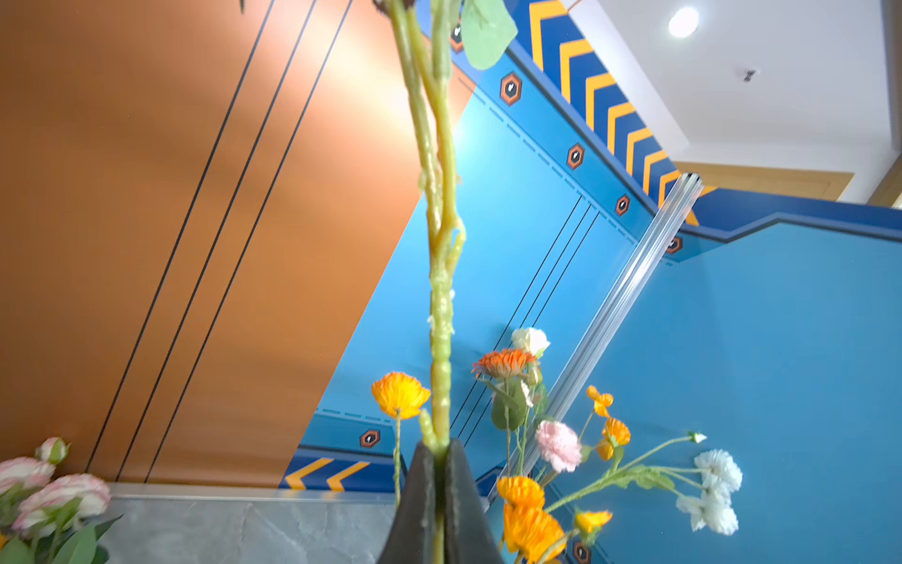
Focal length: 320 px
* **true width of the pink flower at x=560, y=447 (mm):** 68
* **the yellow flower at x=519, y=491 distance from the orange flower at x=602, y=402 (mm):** 373
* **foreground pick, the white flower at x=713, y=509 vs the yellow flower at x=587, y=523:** yellow flower
